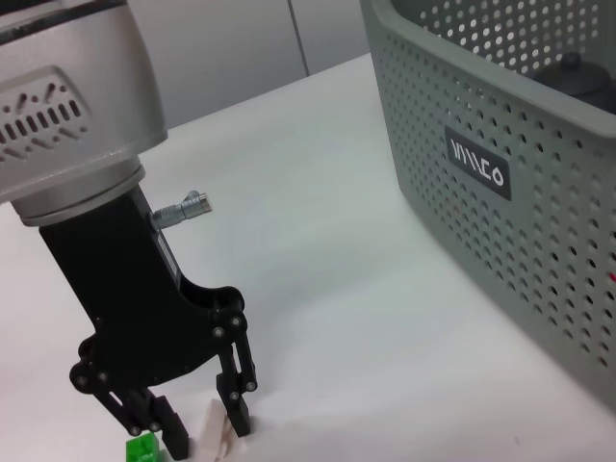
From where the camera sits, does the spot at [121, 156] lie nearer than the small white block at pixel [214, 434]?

Yes

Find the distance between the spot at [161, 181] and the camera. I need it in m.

Close to 0.595m.

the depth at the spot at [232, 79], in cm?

Maybe 77.7cm.

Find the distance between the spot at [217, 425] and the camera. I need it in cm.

Its depth is about 33.2cm.

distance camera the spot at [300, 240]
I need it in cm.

45.9cm or so.

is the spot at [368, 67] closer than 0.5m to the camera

No

